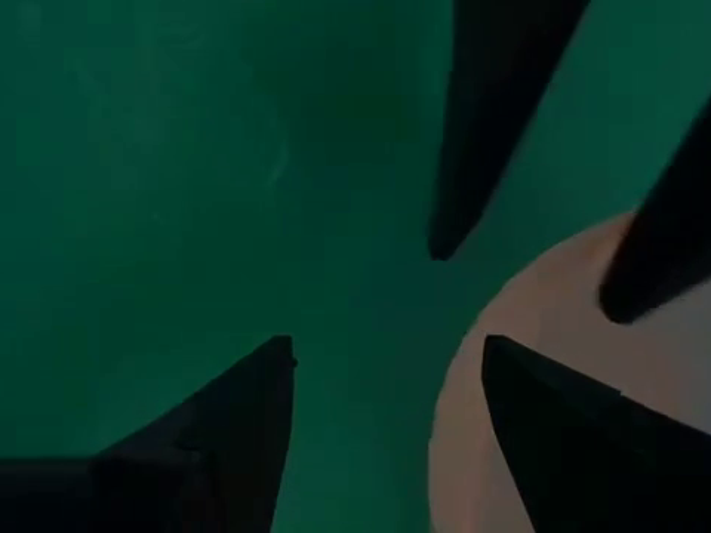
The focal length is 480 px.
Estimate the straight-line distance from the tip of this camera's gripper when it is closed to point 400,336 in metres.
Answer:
0.07

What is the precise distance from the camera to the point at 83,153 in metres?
0.15

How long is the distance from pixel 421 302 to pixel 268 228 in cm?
6.5

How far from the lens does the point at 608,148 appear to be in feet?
0.67

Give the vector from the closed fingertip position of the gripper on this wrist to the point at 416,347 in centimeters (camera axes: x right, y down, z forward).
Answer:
(1.4, 1.1, 7.7)

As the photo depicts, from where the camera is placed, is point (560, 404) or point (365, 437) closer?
point (560, 404)

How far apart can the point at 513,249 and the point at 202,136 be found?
4.95 inches

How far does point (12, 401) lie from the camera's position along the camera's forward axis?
14.5 centimetres

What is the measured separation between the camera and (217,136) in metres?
0.16

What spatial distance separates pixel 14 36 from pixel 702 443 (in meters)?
0.19

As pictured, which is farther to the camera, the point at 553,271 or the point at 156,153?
the point at 553,271

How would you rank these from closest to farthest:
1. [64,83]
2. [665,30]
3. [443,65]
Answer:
1. [64,83]
2. [443,65]
3. [665,30]

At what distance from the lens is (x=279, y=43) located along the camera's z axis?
161mm

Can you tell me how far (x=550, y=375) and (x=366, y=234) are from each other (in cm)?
10.4

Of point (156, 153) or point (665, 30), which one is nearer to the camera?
point (156, 153)

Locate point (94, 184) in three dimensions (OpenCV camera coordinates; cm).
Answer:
(-8.1, -2.5, 14.7)

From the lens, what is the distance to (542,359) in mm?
88

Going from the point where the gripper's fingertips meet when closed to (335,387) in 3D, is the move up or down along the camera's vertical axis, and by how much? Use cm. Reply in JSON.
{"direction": "down", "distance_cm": 2.5}

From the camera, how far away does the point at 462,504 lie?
199 mm

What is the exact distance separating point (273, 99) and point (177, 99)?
0.101 feet

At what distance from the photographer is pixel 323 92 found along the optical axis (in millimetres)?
167

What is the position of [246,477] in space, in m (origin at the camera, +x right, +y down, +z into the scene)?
(-0.016, 0.031, 0.071)

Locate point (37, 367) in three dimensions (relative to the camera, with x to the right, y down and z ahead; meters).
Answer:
(-0.099, 0.032, 0.147)

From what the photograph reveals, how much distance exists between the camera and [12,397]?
145mm

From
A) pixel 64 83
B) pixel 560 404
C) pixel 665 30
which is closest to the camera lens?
pixel 560 404

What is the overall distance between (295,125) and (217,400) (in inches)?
4.56

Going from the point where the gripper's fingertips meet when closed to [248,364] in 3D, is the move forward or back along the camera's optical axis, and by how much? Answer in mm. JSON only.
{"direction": "back", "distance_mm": 23}
